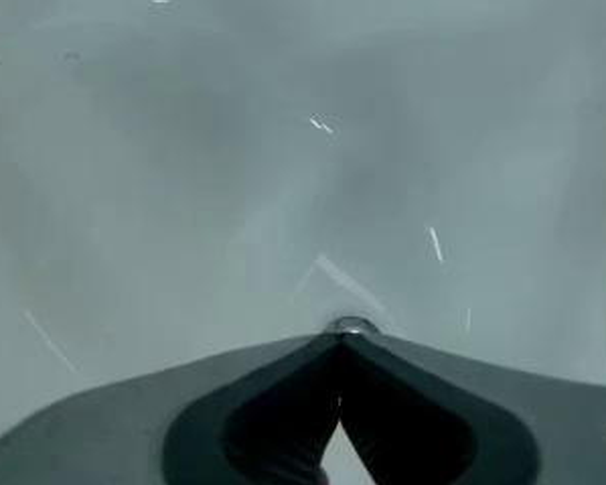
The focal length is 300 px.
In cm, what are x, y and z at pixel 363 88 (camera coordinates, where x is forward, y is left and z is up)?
(30.5, -6.5, 17.0)

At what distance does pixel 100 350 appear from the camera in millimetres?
277

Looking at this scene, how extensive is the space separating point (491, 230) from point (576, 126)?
0.471ft

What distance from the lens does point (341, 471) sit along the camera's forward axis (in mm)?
273

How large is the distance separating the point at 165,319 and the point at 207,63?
0.30 meters

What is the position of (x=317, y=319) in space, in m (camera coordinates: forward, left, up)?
(0.308, -0.013, -0.078)

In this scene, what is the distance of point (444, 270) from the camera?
0.30 metres

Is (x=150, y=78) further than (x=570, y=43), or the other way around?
(x=150, y=78)

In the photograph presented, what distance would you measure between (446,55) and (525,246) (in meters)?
0.22

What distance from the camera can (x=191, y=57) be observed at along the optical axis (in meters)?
0.35

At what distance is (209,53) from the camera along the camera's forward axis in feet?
1.13

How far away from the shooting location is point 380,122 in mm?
307

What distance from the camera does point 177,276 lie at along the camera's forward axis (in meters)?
0.30

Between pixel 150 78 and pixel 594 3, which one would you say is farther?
pixel 150 78

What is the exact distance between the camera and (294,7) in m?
0.31

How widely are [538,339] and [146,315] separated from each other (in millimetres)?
389

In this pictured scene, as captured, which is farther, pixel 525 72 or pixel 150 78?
pixel 150 78

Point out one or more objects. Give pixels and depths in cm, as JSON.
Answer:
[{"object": "smooth tub wall", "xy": [203, 84], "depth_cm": 34.3}]
